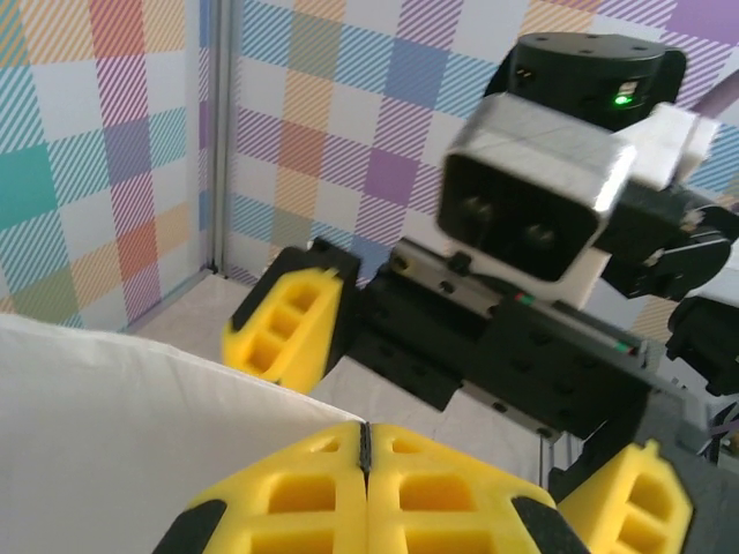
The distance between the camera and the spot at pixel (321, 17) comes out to 71.8 cm.
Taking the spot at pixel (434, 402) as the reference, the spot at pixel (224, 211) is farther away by 74.7 cm.
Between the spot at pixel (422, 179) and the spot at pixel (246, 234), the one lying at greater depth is the spot at pixel (246, 234).
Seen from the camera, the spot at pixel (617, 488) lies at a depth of 12.0 cm.
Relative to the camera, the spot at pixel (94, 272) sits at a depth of 69.1 cm.
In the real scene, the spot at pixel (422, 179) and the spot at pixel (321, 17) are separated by 30.5 cm, point to point.
